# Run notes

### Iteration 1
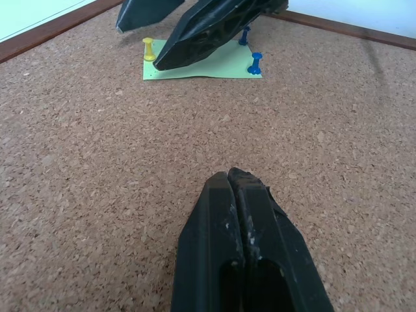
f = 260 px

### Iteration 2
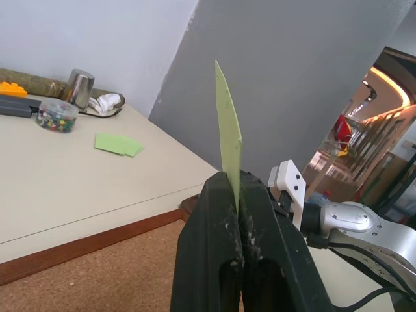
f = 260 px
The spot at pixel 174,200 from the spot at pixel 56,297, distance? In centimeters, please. Around 23.8 centimeters.
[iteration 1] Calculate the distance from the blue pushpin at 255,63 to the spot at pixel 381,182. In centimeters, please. Around 9.7 centimeters.
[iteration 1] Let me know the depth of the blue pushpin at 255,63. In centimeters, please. Around 16.0 centimeters.
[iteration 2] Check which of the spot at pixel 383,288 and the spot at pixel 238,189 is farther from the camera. The spot at pixel 383,288.
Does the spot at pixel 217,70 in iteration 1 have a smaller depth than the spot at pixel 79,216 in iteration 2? Yes.
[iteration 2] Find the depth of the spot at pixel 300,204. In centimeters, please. Around 30.1 centimeters.
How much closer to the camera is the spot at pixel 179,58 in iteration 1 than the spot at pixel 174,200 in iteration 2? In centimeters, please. 27.7 centimeters.
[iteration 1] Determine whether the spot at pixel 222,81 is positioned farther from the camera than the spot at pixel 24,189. Yes.
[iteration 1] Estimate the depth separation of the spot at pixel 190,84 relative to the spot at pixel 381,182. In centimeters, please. Around 3.7 centimeters.
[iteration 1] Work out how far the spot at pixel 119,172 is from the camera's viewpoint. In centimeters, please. Around 10.7 centimeters.
